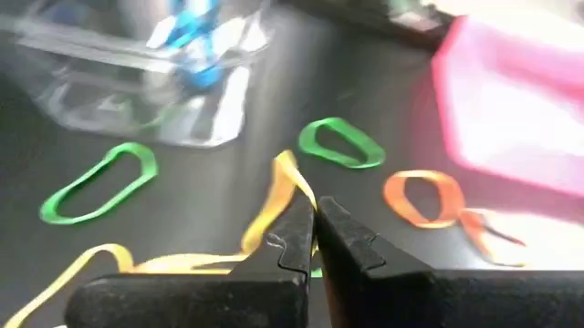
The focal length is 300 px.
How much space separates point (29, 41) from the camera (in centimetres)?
24.8

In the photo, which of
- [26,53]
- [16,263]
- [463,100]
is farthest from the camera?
[463,100]

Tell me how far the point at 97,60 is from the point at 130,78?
0.035 m

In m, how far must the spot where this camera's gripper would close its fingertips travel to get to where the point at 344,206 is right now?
0.138

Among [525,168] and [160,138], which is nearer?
[160,138]

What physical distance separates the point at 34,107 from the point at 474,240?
37.2 cm

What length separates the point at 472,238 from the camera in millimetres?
256

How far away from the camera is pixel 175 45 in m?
0.280

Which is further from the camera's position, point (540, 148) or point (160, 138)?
point (540, 148)

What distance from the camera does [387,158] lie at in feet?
0.906

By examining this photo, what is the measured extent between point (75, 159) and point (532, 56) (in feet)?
1.666

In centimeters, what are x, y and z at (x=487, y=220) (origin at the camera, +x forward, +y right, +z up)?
(26.9, 18.0, -5.4)

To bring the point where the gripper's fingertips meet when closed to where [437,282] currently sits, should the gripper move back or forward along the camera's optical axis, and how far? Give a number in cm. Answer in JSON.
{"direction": "back", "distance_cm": 7.2}

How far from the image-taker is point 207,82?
0.268 metres

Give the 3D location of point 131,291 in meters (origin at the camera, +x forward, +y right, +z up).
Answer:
(0.033, -0.018, -0.015)

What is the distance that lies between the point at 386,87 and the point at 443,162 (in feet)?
0.325

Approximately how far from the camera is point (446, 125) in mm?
316

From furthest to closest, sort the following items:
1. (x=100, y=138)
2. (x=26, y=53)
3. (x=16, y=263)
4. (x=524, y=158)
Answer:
(x=524, y=158) → (x=26, y=53) → (x=100, y=138) → (x=16, y=263)

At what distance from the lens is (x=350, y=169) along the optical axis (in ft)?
0.855

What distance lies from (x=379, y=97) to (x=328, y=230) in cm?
25.6

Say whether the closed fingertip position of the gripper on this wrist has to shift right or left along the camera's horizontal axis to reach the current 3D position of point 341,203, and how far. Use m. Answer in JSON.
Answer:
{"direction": "right", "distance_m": 0.031}

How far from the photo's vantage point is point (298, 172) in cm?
24.7

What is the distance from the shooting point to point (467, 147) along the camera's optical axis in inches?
11.28

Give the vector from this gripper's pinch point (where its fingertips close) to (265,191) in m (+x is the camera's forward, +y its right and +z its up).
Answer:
(0.123, -0.031, -0.005)

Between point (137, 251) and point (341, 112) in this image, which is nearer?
point (137, 251)

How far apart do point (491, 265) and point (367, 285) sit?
251 millimetres

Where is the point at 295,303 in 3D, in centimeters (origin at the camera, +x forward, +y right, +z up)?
(3.5, 0.1, -1.7)
